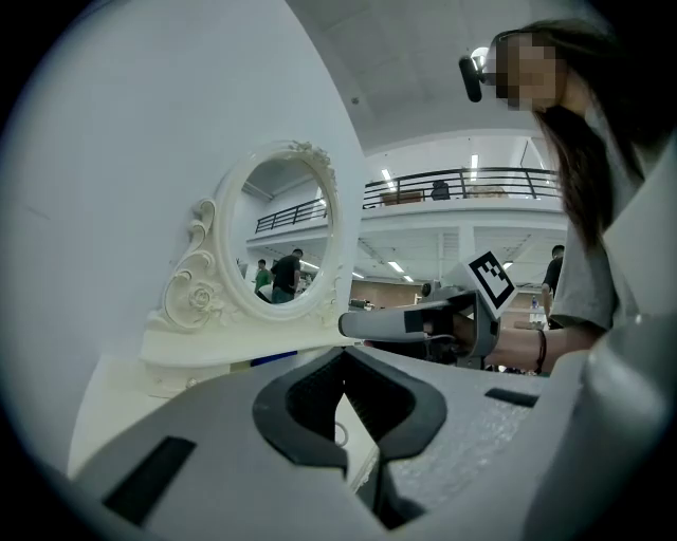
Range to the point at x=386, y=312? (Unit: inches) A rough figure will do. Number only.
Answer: 5
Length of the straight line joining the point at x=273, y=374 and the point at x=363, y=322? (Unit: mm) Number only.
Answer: 87
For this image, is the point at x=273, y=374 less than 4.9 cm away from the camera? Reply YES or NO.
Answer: NO.
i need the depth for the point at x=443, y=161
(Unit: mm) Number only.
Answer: 3590
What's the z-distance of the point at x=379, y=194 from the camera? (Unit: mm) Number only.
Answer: 3283
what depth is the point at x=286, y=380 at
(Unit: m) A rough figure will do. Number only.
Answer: 0.06
